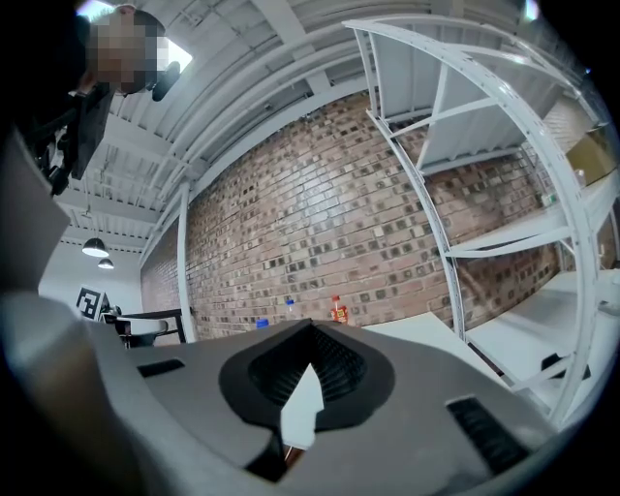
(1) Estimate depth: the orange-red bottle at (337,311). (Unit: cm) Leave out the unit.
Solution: 52.5
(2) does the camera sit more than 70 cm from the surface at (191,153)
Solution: yes
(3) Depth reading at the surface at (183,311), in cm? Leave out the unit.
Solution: 119.1
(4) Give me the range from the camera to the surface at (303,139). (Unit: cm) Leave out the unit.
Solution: 98.8
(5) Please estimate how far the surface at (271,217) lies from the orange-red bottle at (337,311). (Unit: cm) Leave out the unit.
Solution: 75.8
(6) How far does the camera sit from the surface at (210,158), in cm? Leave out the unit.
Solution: 179.9
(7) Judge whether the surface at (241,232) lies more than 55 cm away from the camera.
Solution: yes
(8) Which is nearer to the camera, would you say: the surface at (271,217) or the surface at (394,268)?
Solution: surface at (394,268)
